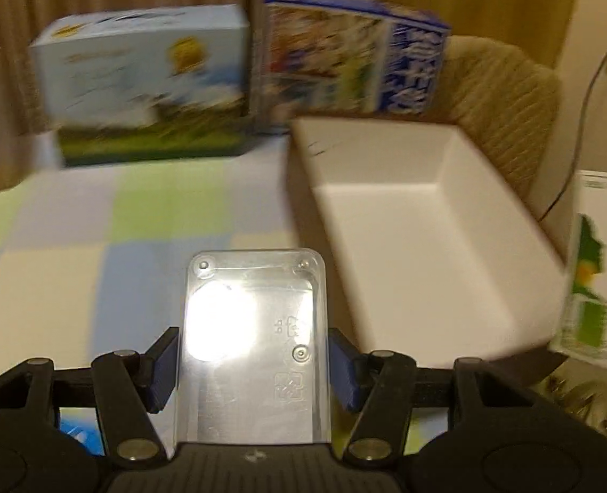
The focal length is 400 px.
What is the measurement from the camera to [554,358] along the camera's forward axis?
297 mm

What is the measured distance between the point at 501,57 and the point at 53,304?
82.9cm

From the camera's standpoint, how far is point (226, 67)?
1.526ft

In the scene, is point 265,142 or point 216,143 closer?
point 216,143

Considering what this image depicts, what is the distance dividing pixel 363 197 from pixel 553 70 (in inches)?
24.27

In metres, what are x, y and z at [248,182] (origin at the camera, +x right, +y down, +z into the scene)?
(-0.075, -0.089, 0.538)

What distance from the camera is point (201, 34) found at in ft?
1.396

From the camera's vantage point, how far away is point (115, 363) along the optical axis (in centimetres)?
8.9

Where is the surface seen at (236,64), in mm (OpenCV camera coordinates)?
(-81, -233, 467)

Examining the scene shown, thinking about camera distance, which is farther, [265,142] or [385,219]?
[265,142]

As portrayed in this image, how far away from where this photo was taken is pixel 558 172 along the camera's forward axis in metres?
0.798

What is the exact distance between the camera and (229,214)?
1.604 ft

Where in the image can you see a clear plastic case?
(255, 328)

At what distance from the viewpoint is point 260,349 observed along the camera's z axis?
136 mm

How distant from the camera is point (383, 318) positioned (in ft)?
1.325

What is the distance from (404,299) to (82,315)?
342mm

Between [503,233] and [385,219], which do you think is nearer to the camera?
[503,233]

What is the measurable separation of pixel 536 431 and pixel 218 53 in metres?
0.500
